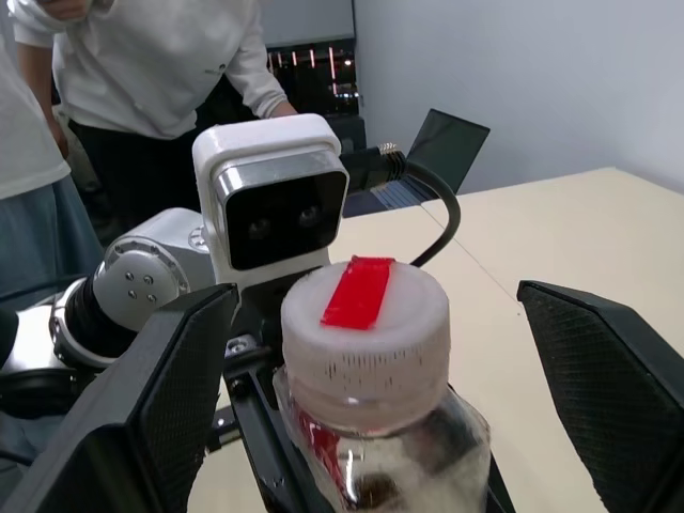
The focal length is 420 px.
The additional distance from the camera to pixel 56,299, beyond pixel 584,435, is 18.7 centimetres.
The additional distance from the camera to the person seen at 160,64, beyond pixel 342,386, is 88.3 centimetres.
The additional distance from the camera to pixel 268,111, beyond pixel 192,244, is 85.9 centimetres.
